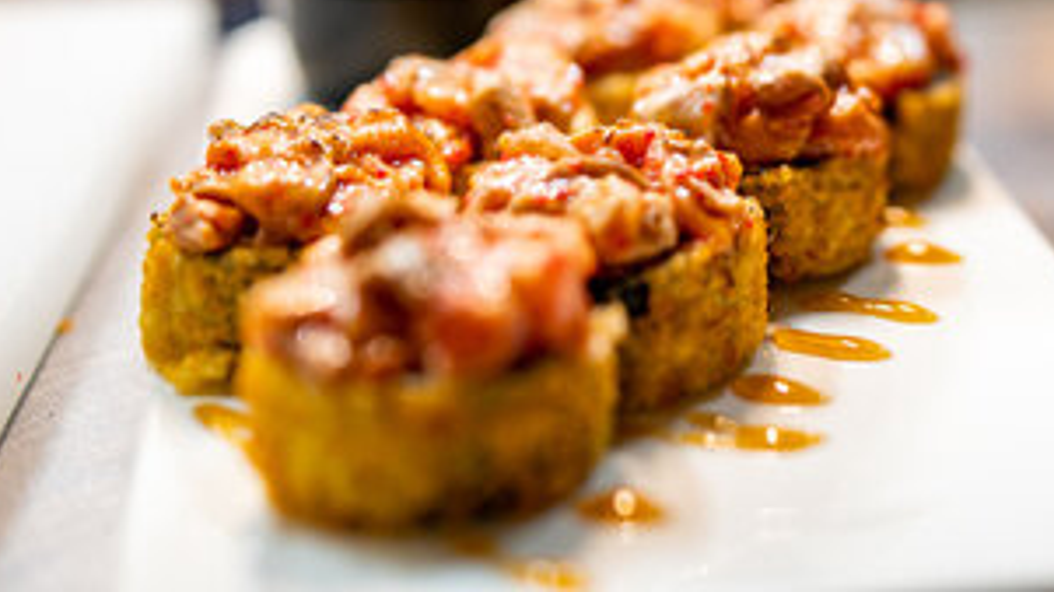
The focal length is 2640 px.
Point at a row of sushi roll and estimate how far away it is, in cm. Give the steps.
Pixel: (548, 222)
Opposite edges: (183, 390), (947, 26)
Apparent span = √((947 - 183)² + (390 - 26)²) = 846 px
Actual span ≈ 12.1 cm
Distance = focal length · actual span / apparent span = 2640 · 12.1 / 846 = 37.8 cm
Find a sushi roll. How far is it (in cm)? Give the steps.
Pixel: (428, 369)
Opposite edges: (250, 415), (621, 320)
Apparent span = √((621 - 250)² + (415 - 320)²) = 383 px
Actual span ≈ 5.0 cm
Distance = focal length · actual span / apparent span = 2640 · 5.0 / 383 = 34.5 cm
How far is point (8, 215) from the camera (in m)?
0.43
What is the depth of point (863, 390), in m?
0.38
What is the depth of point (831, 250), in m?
0.41
